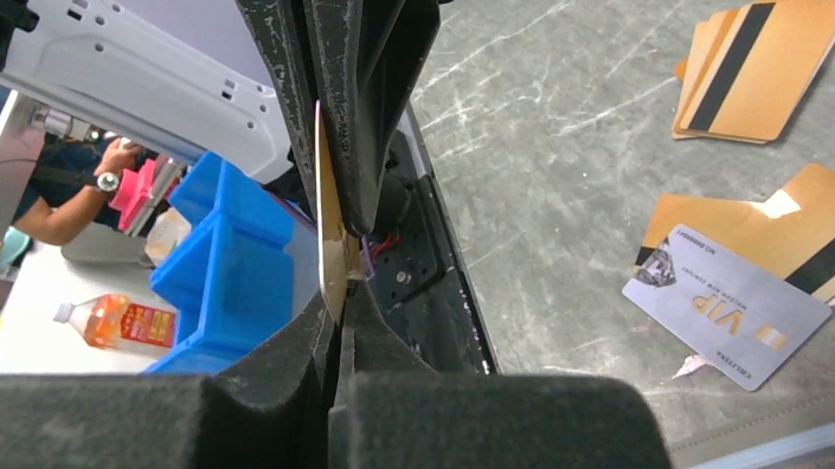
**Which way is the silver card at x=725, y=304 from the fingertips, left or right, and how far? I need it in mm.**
Right 197mm

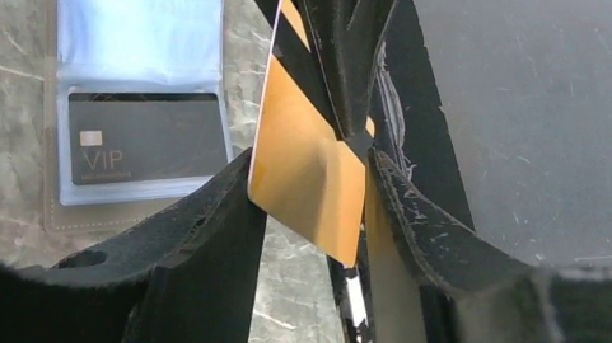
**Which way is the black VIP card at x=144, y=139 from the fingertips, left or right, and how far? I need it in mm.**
Left 105mm

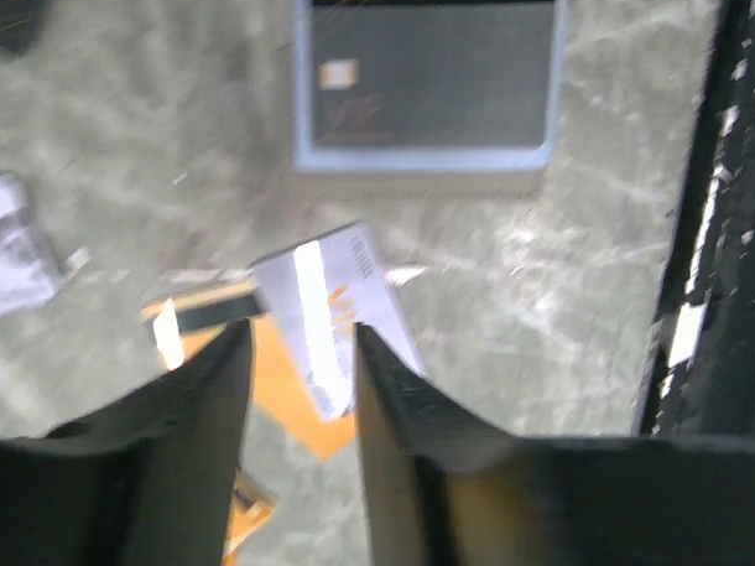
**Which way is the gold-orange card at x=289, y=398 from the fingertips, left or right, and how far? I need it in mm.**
Left 11mm

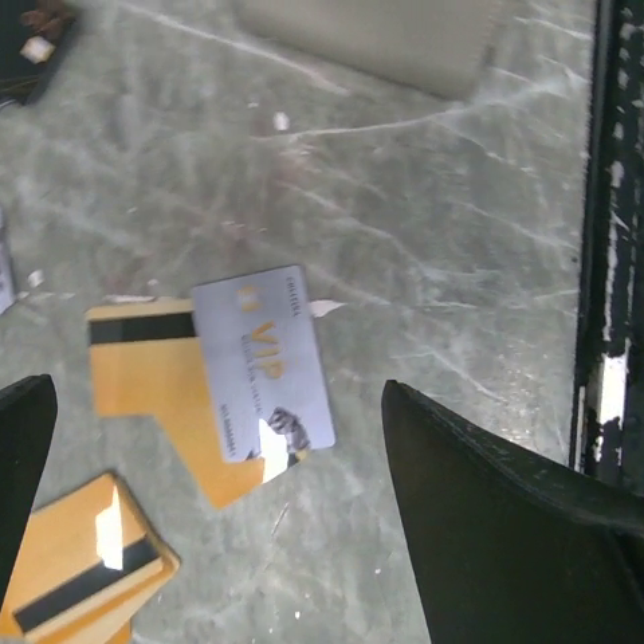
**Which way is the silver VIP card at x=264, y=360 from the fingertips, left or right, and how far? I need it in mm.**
Right 17mm

